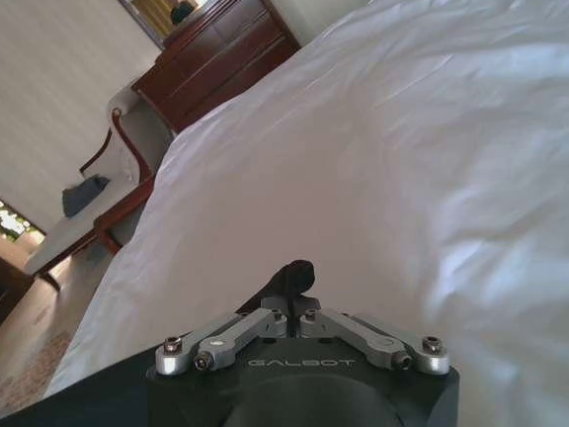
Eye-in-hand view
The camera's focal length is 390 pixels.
Query: Of point (439, 39) and point (7, 89), which is a longer way from the camera?
Result: point (7, 89)
Query: what is distance of point (342, 170) to the camera
I need it in m.
Result: 0.57 metres
Query: Looking at this photo, what's the depth of point (52, 45) in m?
Result: 3.03 metres
